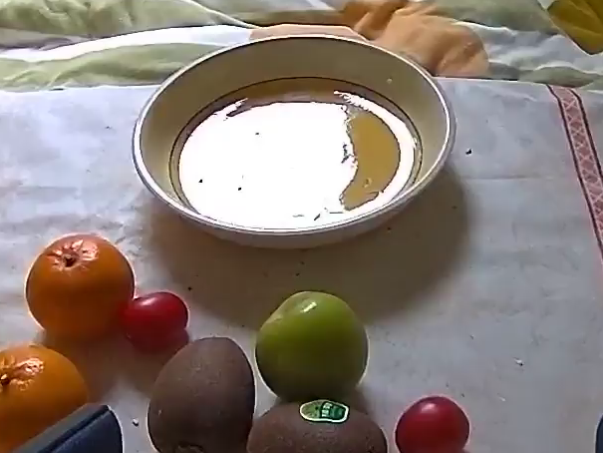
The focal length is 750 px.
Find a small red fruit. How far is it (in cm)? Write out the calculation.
Pixel: (433, 431)
Opposite edges: (395, 437), (468, 422)
Size in pixels = sqrt((468 - 395)^2 + (437 - 422)^2) = 75 px
Actual size: about 3.3 cm
Depth = focal length * actual size / size in pixels = 750 * 3.3 / 75 = 33.0 cm
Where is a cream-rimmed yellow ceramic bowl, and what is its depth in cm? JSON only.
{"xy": [294, 143], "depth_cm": 48.2}
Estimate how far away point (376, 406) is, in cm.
35.5
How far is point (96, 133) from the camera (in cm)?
50.7
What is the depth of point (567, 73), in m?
0.83
